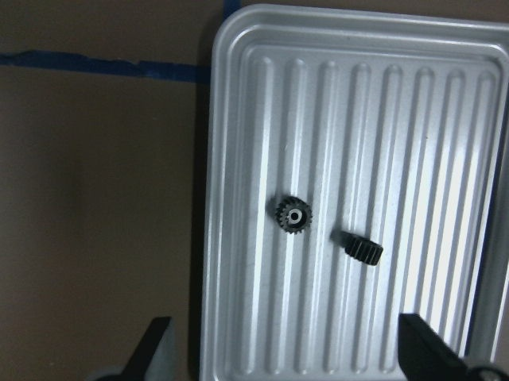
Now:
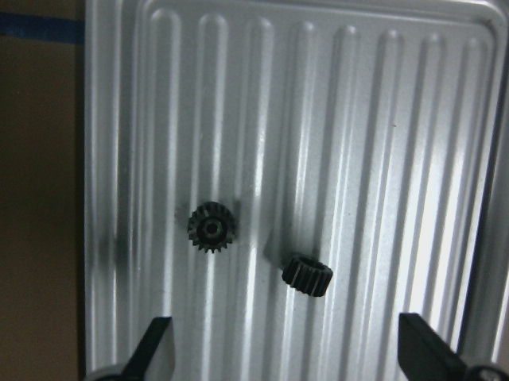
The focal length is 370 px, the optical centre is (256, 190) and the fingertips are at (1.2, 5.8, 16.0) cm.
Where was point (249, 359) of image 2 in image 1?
[316, 315]
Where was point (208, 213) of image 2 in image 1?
[292, 204]
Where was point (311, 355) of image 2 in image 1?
[362, 312]
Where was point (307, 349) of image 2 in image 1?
[360, 307]
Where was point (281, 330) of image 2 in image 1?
[341, 293]
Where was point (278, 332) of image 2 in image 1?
[338, 295]
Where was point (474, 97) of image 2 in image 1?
[485, 115]
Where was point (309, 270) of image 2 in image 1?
[368, 245]
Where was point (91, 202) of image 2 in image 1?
[210, 197]
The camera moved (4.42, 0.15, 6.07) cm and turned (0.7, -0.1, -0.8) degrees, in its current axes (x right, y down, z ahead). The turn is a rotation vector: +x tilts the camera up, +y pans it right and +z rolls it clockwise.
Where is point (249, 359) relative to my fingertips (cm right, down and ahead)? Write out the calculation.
In image 1: (316, 315)
Lens distortion: small
Corrected for the turn = (316, 315) rotated by (-0.7, 0.1, 0.8) degrees = (315, 321)
Shift in x = 315 − 249 = 66 px
Pixels from centre = 315 − 256 = 59 px
Depth = (focal length × move right − pixels from centre × move ahead) ÷ shift = (370 × 4.42 − 59 × 6.07) ÷ 66 = (1635.4 − 358.13) ÷ 66 = 1277.27 ÷ 66 = 19.4 cm
Right of the camera = (x − centre x) × depth ÷ focal length = (249 − 256) × 19.4 ÷ 370 = -0.4 cm
Down from the camera = (y − centre y) × depth ÷ focal length = (359 − 190) × 19.4 ÷ 370 = 8.9 cm
From the fingertips = (right, down, depth) − fingertips = (-0.4, 8.9, 19.4) − (1.2, 5.8, 16.0) = (-1.6, 3.1, 3.4) cm
Between the fingers? no
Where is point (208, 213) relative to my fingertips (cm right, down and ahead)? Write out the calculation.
In image 1: (292, 204)
Lens distortion: small
Corrected for the turn = (292, 204) rotated by (-0.7, 0.1, 0.8) degrees = (292, 209)
Shift in x = 292 − 208 = 84 px
Pixels from centre = 292 − 256 = 36 px
Depth = (focal length × move right − pixels from centre × move ahead) ÷ shift = (370 × 4.42 − 36 × 6.07) ÷ 84 = (1635.4 − 218.52) ÷ 84 = 1416.88 ÷ 84 = 16.9 cm
Right of the camera = (x − centre x) × depth ÷ focal length = (208 − 256) × 16.9 ÷ 370 = -2.2 cm
Down from the camera = (y − centre y) × depth ÷ focal length = (213 − 190) × 16.9 ÷ 370 = 1.1 cm
From the fingertips = (right, down, depth) − fingertips = (-2.2, 1.1, 16.9) − (1.2, 5.8, 16.0) = (-3.4, -4.7, 0.9) cm
Between the fingers? no
